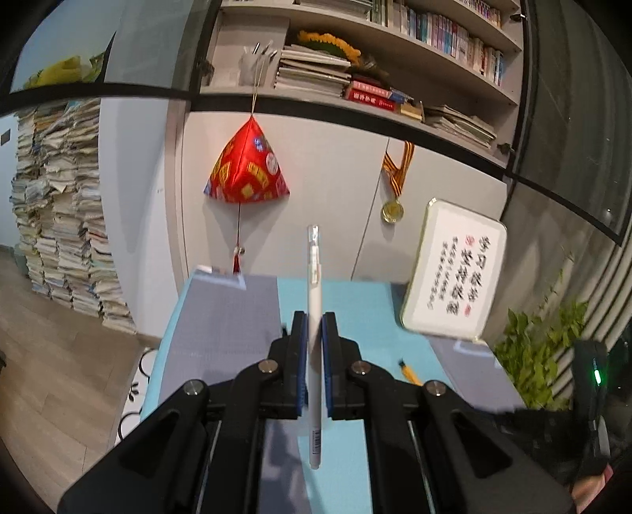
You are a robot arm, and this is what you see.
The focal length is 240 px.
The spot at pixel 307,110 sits 514 mm from the camera.
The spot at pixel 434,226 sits 388 mm from the camera.
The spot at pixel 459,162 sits 604 mm from the camera.
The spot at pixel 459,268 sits 390 mm from the camera.
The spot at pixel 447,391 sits 62 mm from the camera.
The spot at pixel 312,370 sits 111 mm from the camera.
